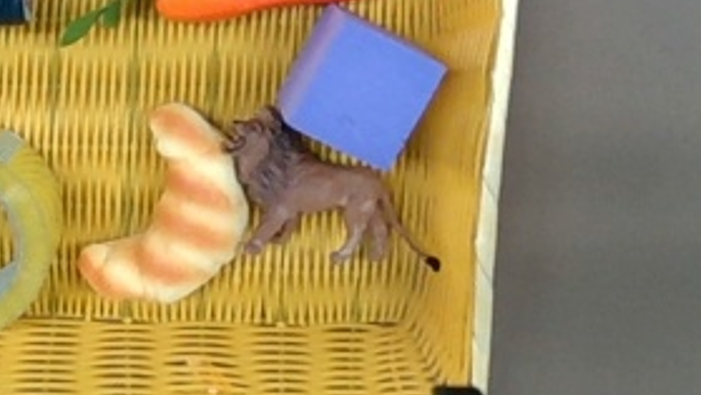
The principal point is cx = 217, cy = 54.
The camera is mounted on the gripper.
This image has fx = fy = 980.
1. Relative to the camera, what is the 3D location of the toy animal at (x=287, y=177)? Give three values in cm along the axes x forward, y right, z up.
(52.5, 3.8, -6.6)
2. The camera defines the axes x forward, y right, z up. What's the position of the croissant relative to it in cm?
(52.9, -2.9, -11.3)
